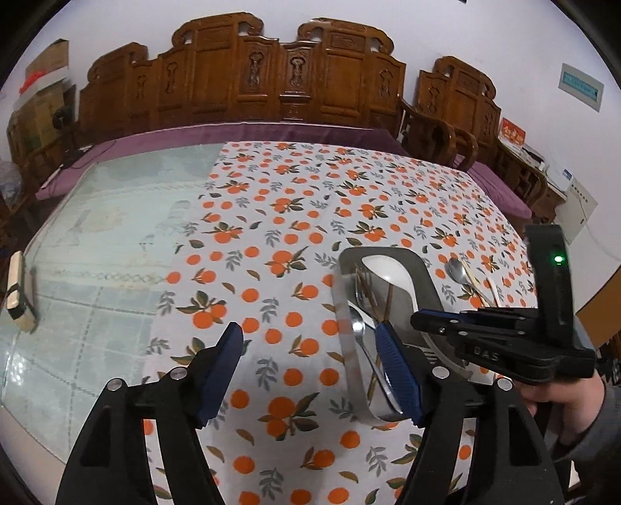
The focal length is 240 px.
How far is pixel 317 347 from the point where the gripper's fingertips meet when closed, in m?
0.147

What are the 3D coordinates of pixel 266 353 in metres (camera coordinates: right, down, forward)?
(-0.049, 0.100, 0.252)

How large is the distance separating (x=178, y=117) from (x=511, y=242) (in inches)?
62.00

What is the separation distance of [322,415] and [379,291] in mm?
175

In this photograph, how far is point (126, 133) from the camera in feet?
3.184

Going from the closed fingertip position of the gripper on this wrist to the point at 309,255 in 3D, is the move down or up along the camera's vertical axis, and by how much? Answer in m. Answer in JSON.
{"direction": "up", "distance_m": 0.049}

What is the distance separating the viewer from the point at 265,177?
48.4 cm

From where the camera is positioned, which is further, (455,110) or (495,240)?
(455,110)

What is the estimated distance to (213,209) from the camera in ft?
1.312

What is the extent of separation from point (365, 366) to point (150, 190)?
1.763 feet

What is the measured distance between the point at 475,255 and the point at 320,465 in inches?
18.03

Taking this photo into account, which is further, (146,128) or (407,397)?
(146,128)

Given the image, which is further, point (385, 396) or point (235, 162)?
point (235, 162)

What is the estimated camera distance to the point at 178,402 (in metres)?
0.061

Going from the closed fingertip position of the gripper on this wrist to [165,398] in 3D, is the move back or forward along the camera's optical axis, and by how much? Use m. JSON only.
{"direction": "back", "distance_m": 0.069}

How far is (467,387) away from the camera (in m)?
0.065

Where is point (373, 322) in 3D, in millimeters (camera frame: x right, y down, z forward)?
(80, 73, 287)

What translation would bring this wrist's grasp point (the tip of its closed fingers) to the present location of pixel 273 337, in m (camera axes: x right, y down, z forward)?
(-0.042, 0.050, 0.135)

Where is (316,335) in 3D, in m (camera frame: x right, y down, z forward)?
(0.008, 0.083, 0.274)

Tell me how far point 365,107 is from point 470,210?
2.980 feet

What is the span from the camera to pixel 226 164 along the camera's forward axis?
0.514 metres

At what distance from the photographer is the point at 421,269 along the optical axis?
0.299 metres

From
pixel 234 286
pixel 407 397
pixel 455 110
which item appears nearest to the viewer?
pixel 407 397

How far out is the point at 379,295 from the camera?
12.20 inches

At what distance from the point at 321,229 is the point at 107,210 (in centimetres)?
47.7

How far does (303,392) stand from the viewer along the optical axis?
22.8 centimetres

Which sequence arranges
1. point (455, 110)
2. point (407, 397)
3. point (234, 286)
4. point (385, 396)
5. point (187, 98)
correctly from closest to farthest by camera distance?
point (407, 397), point (385, 396), point (234, 286), point (187, 98), point (455, 110)
